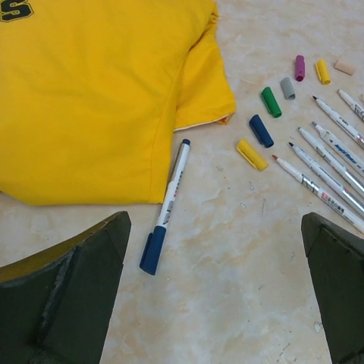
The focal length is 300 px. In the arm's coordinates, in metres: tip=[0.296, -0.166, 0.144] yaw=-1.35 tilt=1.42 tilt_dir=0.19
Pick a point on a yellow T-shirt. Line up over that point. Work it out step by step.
Yellow T-shirt: at (82, 98)
Spot straight below the gripper: (187, 278)
Gap right in the picture ≈ -0.107 m
Gap up in the picture ≈ 0.136 m
Picture right, in the arm's axes = (cos(yaw), sin(yaw)) = (cos(-1.35), sin(-1.35)) = (0.219, -0.976)
Picture up, in the arm's axes = (-sin(yaw), cos(yaw)) = (0.976, 0.219)
Move = gap right * picture right + gap up * picture up = -0.107 * (0.219, -0.976) + 0.136 * (0.976, 0.219) = (0.109, 0.134) m
Target = tip + move = (0.296, -0.166) + (0.109, 0.134) = (0.405, -0.032) m
Length of the move = sqrt(0.109^2 + 0.134^2) = 0.173 m
Already lined up (within 0.02 m)? 0.173 >= 0.02, so no
